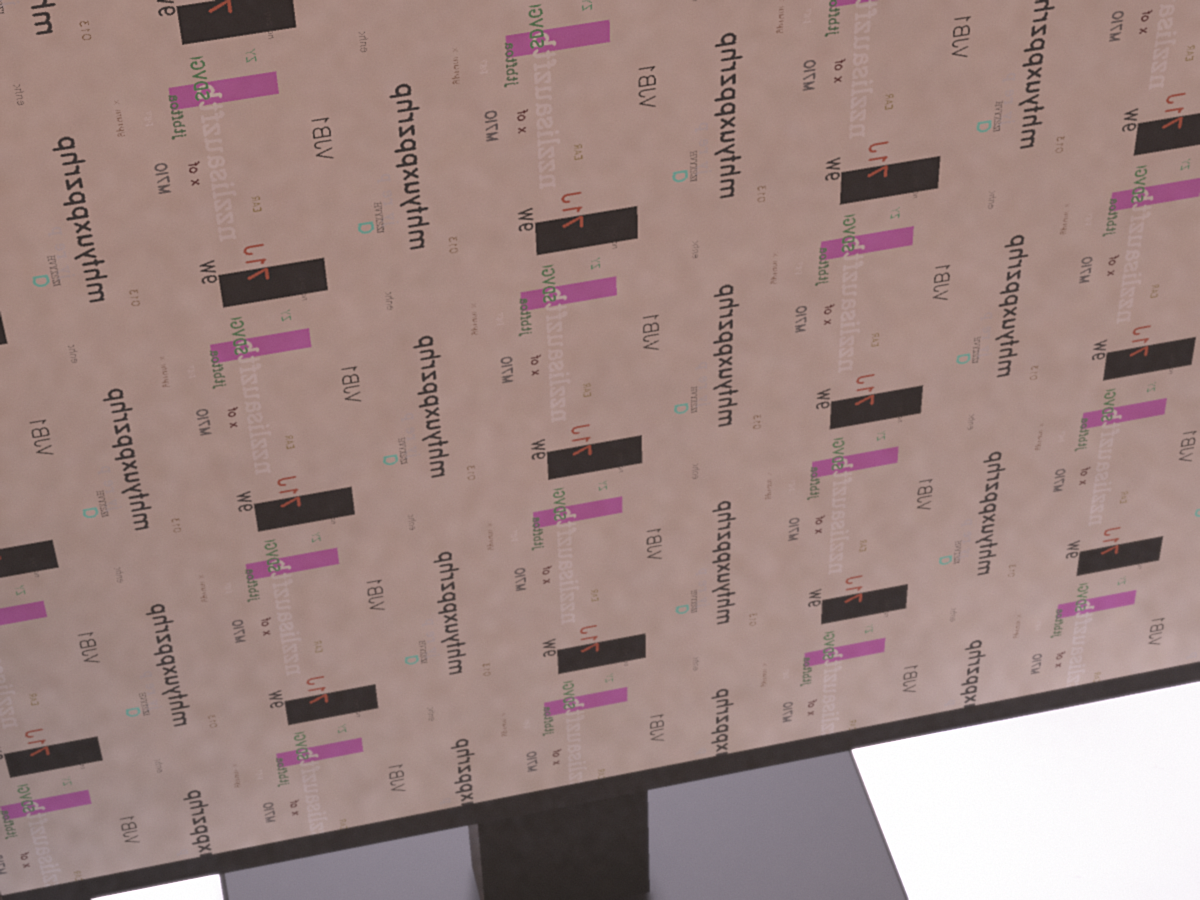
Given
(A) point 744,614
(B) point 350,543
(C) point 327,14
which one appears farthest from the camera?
(A) point 744,614

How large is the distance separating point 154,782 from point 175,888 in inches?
5.36

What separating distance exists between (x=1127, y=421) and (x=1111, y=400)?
0.44 inches

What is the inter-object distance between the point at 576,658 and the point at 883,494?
0.335 ft

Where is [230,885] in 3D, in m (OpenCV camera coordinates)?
(-0.123, 0.144, 0.930)

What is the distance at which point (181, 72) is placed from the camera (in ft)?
2.136

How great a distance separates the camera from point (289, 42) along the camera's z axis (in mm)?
652

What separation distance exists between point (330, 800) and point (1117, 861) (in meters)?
0.276

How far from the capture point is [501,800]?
859 millimetres

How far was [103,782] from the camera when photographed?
811 millimetres

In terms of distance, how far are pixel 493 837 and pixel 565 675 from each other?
85mm

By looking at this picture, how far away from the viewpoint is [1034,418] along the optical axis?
796 millimetres

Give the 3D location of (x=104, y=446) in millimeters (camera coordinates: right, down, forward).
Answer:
(-128, -1, 724)

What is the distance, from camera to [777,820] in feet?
3.097

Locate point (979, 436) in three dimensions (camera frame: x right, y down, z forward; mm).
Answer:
(108, -4, 796)

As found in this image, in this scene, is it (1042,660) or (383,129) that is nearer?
(383,129)

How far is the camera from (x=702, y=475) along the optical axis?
781 millimetres

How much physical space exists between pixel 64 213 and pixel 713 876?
364 mm

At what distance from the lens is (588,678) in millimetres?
829

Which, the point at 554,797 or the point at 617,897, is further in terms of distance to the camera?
the point at 617,897

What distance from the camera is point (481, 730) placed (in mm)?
834

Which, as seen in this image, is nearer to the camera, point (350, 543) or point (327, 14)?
point (327, 14)

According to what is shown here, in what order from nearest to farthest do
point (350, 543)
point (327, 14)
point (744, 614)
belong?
1. point (327, 14)
2. point (350, 543)
3. point (744, 614)
